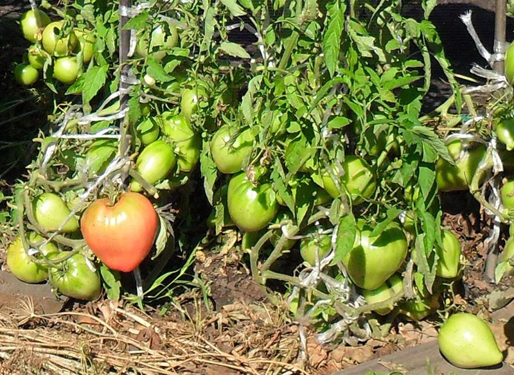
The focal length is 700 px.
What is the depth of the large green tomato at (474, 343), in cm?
196.5
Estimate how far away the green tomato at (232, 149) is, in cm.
202.3
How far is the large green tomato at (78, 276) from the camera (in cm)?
227.3
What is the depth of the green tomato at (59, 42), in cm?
253.1
